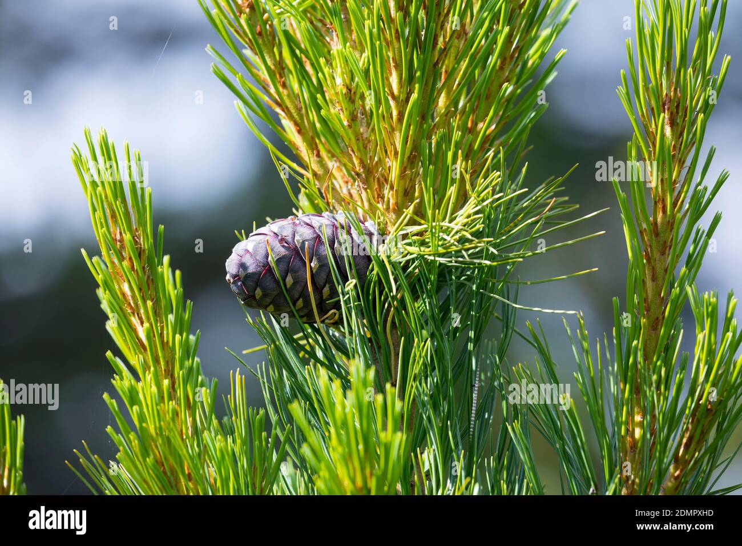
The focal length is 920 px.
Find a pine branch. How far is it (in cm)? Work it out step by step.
Position in the image: (160, 358)
Edges: (88, 133), (201, 493)
Size in the image = √((201 − 88)² + (493 − 133)²) = 377 px
Physical size ≈ 15.9 cm
Depth = focal length × physical size / size in the image = 920 × 15.9 / 377 = 38.8 cm
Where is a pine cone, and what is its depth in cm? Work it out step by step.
Position in the image: (293, 263)
Edges: (229, 284), (375, 241)
Size in the image = √((375 − 229)² + (284 − 241)²) = 152 px
Physical size ≈ 6.6 cm
Depth = focal length × physical size / size in the image = 920 × 6.6 / 152 = 39.9 cm
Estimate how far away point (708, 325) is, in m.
0.38
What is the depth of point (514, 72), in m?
0.45
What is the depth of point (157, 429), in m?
0.37
